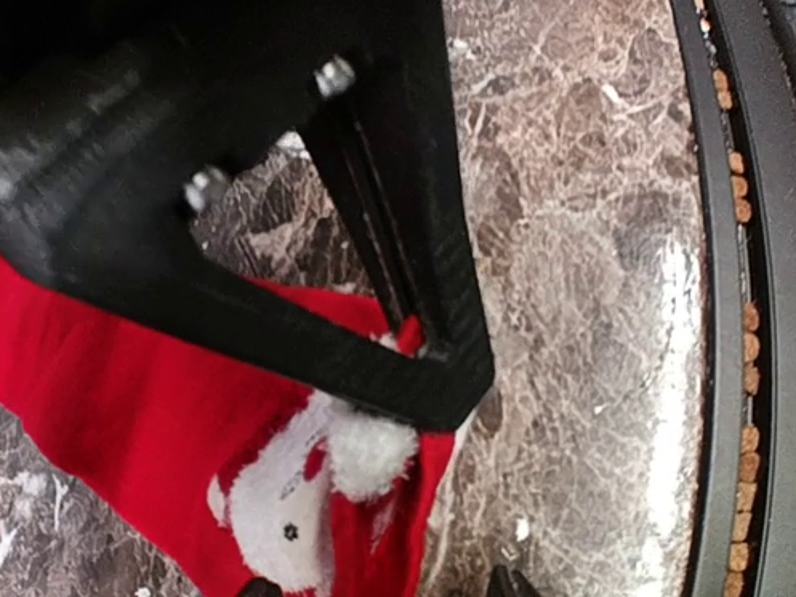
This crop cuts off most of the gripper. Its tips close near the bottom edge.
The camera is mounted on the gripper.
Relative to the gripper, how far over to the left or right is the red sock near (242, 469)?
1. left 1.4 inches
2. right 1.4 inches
1

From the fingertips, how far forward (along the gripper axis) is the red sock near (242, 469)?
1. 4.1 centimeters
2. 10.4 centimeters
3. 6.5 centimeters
1

